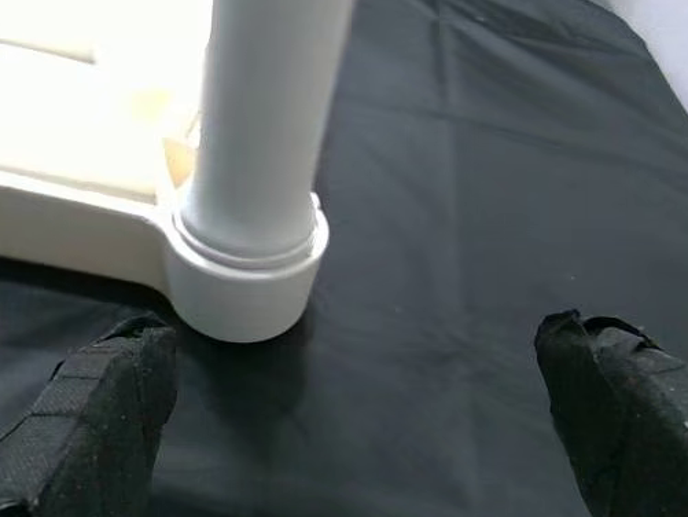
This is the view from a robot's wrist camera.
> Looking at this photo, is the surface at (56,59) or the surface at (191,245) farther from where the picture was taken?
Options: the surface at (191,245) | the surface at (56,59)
the surface at (56,59)
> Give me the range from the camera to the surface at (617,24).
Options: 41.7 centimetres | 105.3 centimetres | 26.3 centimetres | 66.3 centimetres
66.3 centimetres
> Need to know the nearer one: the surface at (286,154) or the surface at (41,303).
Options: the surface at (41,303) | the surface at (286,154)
the surface at (286,154)
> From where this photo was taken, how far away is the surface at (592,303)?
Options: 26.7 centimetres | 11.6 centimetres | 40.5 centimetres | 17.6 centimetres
26.7 centimetres
